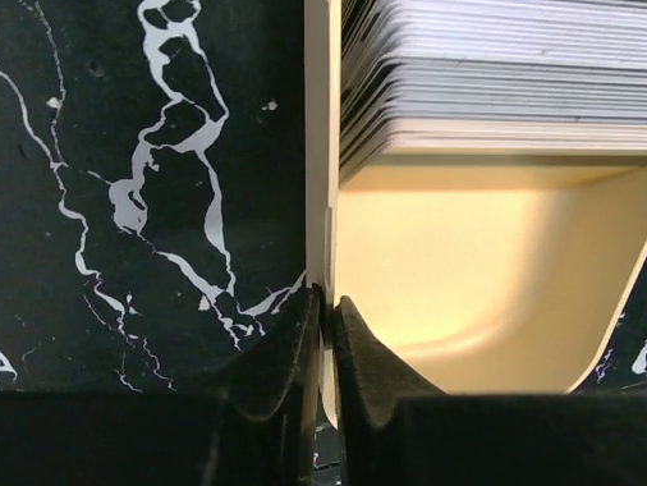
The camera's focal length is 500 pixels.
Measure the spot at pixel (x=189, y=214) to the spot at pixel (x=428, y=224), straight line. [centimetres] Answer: 8.2 centimetres
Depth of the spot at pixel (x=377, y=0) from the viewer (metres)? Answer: 0.102 metres
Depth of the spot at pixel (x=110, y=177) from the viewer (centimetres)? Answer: 15.6 centimetres
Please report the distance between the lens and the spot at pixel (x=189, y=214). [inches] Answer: 6.7 inches
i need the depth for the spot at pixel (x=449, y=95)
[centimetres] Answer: 10.8 centimetres
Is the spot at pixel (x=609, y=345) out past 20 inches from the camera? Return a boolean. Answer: False
